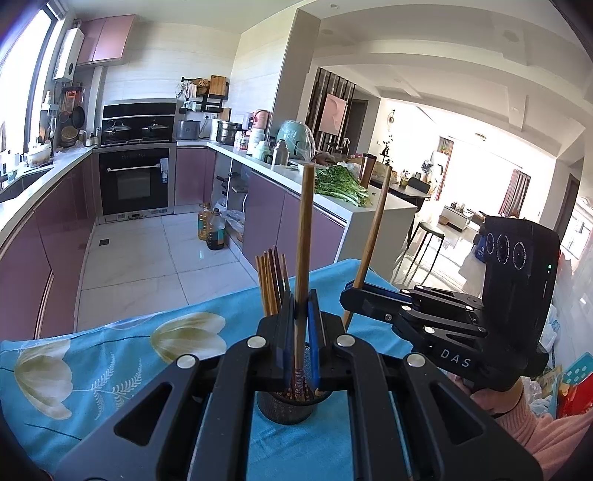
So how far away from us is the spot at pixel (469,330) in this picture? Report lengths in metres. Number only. 0.108
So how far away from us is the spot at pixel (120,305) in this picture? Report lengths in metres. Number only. 1.053
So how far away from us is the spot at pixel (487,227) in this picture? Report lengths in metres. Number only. 0.154
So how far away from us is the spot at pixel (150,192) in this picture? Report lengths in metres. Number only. 1.918
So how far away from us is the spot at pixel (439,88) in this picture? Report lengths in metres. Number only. 2.532
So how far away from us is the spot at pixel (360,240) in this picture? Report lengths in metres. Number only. 0.905
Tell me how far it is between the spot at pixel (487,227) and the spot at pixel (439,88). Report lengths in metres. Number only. 3.964
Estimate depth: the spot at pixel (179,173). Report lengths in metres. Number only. 2.016
